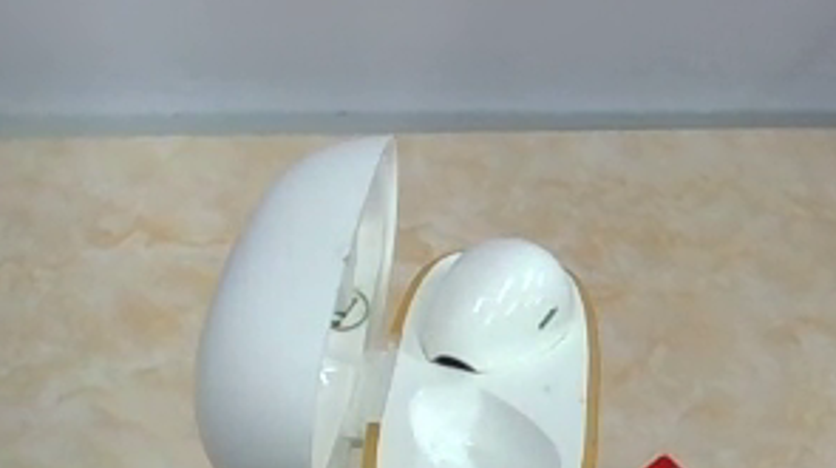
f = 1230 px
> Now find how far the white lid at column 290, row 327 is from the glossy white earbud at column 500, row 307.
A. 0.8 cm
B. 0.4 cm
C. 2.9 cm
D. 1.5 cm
C.
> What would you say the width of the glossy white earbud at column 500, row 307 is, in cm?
1.8 cm.
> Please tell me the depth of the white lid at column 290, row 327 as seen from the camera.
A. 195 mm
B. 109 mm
B.
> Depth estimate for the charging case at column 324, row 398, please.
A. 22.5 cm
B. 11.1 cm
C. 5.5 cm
B.
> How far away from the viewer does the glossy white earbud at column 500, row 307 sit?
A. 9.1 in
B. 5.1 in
B.
